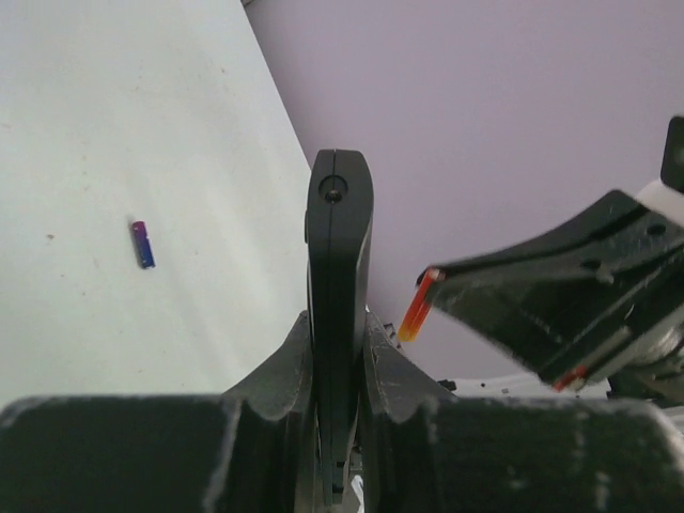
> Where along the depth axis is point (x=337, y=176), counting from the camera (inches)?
3.7 in
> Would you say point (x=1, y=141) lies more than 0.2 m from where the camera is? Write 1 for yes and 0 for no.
1
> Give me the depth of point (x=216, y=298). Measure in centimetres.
44.0 cm
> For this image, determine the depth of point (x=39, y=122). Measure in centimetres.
32.4 cm
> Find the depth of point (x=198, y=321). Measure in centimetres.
40.5 cm
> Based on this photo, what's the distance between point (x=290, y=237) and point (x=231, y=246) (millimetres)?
146 mm
